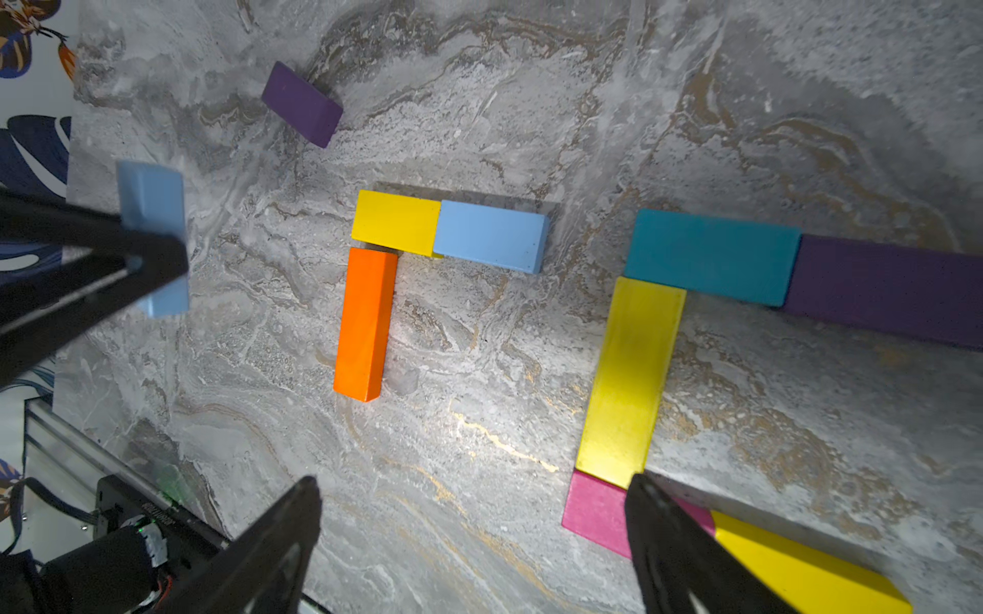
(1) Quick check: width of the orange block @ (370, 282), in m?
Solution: Roughly 0.032 metres.
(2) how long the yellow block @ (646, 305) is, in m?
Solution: Roughly 0.088 metres.
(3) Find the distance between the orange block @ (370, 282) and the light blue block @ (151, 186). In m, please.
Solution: Roughly 0.107 metres.
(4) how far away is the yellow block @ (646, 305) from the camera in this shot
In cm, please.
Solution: Roughly 15.5 centimetres.
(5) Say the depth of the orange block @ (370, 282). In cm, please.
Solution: Roughly 21.6 centimetres.
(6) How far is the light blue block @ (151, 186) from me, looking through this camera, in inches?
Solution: Roughly 6.1 inches.
